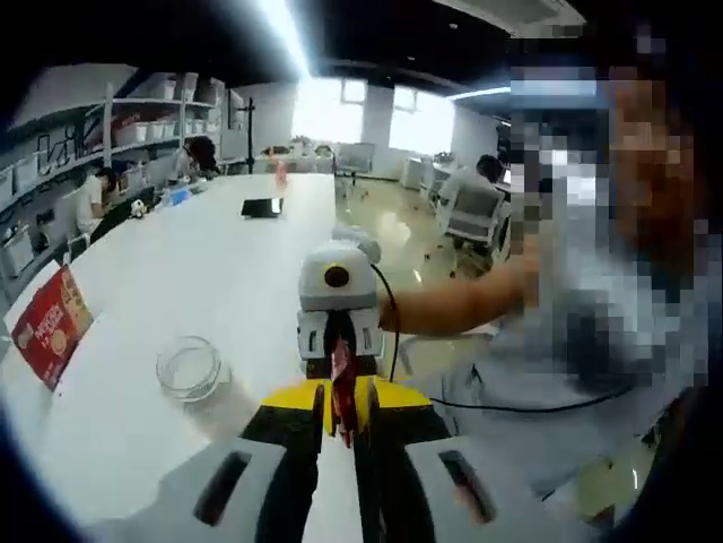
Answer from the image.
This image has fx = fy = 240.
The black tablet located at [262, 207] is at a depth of 33.8 inches.
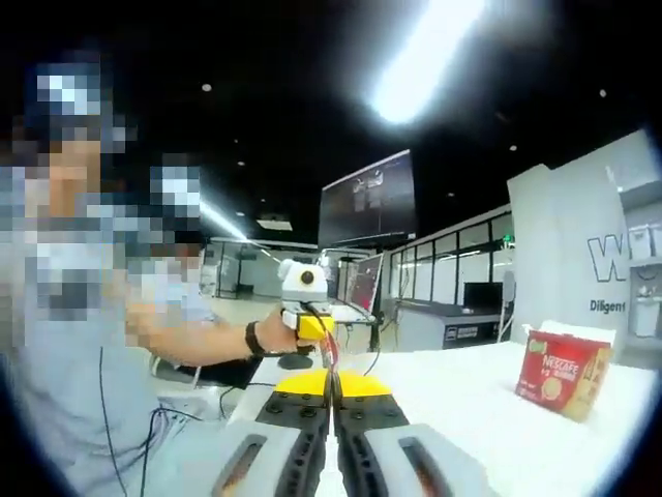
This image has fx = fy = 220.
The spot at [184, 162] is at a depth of 101.9 inches.
